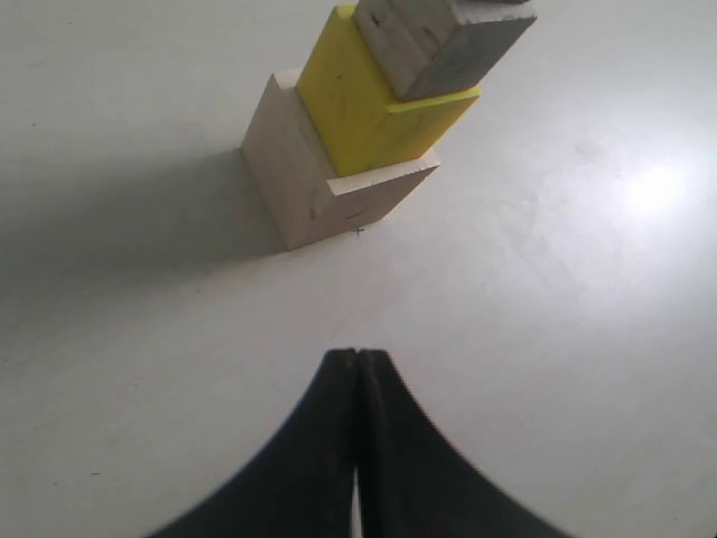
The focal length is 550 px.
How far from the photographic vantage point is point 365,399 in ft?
0.31

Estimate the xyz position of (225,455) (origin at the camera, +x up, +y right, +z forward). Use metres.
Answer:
(-0.113, -0.070, 0.297)

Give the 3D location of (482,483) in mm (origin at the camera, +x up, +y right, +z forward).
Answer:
(-31, 16, 71)

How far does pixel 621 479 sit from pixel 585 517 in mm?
45

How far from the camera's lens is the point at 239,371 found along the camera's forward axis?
316 millimetres

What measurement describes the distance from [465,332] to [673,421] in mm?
197

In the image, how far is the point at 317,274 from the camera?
0.36 m

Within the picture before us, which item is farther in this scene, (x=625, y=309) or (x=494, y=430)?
(x=625, y=309)

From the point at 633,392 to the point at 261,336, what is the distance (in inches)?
11.74

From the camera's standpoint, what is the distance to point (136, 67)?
0.36m

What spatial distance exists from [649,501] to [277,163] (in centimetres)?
35.5

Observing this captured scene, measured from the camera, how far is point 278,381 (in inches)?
12.72

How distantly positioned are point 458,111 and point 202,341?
0.19 meters

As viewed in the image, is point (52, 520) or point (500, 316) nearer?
point (52, 520)

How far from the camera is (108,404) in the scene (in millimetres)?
284

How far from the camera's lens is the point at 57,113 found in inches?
12.98

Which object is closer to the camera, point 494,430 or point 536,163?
point 494,430

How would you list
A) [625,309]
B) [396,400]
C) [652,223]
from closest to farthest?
[396,400], [625,309], [652,223]

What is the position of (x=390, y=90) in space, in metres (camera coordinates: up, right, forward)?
(0.071, 0.016, 0.253)

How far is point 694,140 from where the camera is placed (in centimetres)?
60.7

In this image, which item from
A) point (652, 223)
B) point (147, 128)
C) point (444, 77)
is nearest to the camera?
point (444, 77)

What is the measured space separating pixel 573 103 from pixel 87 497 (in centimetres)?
50.9

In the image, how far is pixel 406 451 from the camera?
78 mm
